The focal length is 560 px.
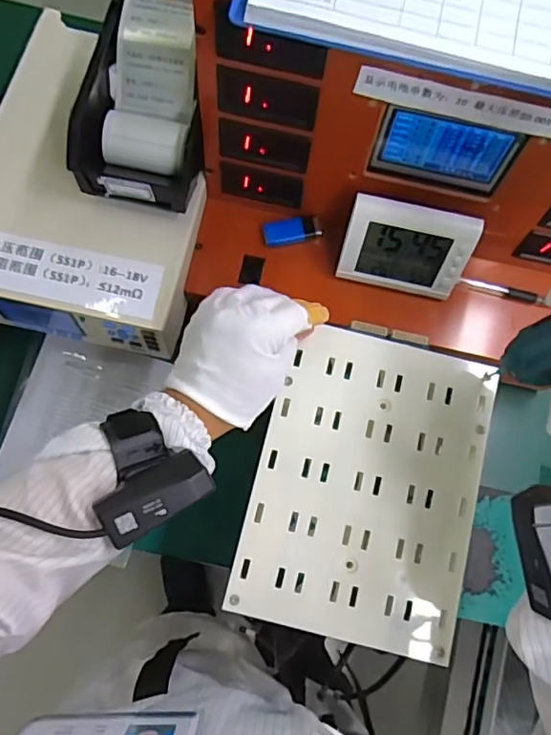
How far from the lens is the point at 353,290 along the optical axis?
537 mm

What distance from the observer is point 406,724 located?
3.528ft

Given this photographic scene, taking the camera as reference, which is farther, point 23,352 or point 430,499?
point 23,352

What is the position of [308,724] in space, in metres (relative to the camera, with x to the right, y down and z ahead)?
(0.021, 0.225, 0.343)

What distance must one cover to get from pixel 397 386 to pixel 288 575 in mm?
173

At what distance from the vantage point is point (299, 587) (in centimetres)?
41.8

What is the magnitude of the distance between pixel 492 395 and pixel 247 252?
0.268 metres

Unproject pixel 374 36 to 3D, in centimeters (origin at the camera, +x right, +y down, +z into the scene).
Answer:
(6.0, -20.1, 34.3)

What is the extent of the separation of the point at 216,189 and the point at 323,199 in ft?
0.355

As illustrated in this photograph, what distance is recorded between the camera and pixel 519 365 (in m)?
0.363

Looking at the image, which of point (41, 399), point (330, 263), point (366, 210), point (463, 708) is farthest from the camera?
point (463, 708)

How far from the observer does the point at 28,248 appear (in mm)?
506

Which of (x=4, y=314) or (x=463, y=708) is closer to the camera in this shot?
(x=4, y=314)

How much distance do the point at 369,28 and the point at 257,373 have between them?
0.227 metres

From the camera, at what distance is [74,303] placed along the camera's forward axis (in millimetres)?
495

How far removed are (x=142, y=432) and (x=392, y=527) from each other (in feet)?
0.671

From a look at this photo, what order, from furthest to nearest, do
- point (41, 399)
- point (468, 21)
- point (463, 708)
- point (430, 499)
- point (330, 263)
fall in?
point (463, 708), point (41, 399), point (330, 263), point (430, 499), point (468, 21)

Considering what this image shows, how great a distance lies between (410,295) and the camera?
1.794 feet

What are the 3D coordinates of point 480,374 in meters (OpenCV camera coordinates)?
(0.170, 0.006, 0.457)

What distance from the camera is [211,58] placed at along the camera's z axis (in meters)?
0.419

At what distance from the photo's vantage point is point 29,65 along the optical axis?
575 millimetres

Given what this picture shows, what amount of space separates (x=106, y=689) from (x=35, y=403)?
30.0 cm

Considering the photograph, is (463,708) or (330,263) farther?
(463,708)
